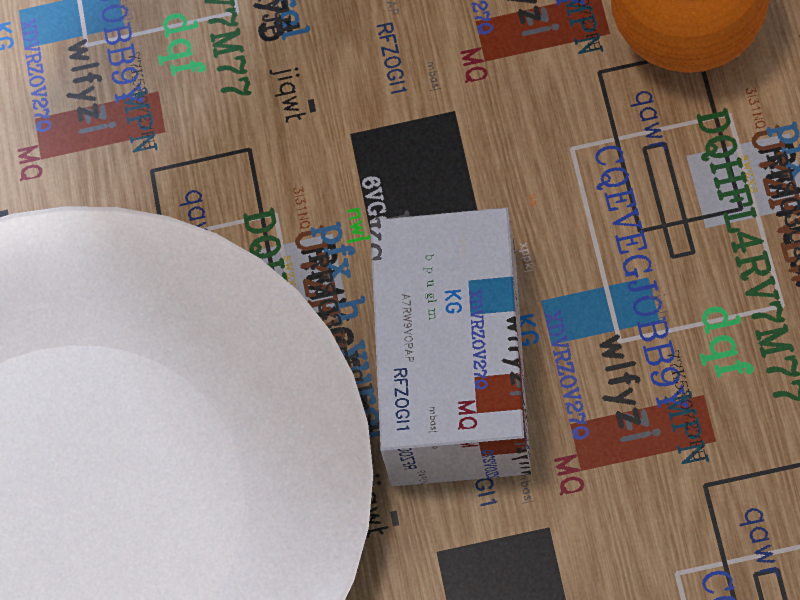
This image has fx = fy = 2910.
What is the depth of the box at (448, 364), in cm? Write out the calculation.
Real span ≈ 10.8 cm
Edges: (438, 214), (457, 480)
Span in the image = √((457 - 438)² + (480 - 214)²) = 267 px
Distance from the camera = focal length · real span / span in the image = 2910 · 10.8 / 267 = 117.7 cm
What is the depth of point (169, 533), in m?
1.165
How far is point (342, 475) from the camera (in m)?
1.150
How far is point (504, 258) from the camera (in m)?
1.164
